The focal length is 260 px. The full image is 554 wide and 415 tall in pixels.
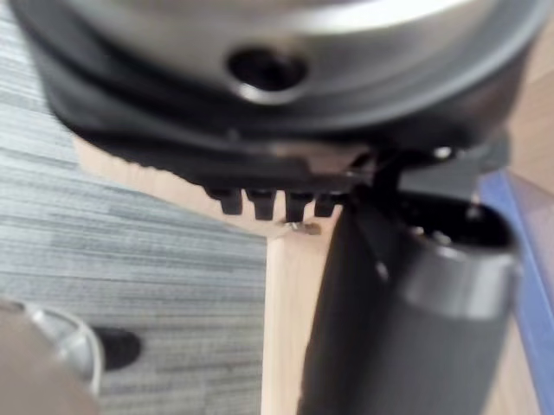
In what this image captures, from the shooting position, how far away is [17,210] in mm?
468

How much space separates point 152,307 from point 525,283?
24.03 inches

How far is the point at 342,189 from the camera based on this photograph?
0.071 metres

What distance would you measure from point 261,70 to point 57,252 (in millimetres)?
615

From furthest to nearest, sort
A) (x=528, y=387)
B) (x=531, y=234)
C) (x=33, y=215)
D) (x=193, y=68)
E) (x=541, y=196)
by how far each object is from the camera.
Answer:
(x=33, y=215) → (x=541, y=196) → (x=531, y=234) → (x=528, y=387) → (x=193, y=68)

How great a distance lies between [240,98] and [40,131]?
2.339 ft

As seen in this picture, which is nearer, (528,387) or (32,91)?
(528,387)

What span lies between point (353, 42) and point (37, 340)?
237 mm

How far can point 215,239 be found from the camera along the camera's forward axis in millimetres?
631

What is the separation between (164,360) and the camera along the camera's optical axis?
1.675 ft

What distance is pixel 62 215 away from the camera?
19.66 inches

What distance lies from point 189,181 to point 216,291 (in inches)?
22.43

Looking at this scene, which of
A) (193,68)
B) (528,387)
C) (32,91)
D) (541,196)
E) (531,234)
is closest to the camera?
(193,68)

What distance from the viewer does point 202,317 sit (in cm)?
56.6

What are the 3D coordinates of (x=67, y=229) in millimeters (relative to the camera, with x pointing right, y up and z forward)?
(-428, -11, 497)

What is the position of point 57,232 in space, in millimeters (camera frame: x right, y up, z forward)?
(-441, -15, 488)

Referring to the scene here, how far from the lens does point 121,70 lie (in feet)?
0.134

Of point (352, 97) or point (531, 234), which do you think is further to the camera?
point (531, 234)

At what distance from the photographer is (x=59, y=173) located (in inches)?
20.34

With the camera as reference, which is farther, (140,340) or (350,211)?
(140,340)

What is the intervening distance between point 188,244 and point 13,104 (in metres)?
0.455

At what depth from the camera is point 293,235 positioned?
633mm

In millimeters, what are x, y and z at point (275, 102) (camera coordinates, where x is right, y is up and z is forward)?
(-2, 22, 46)
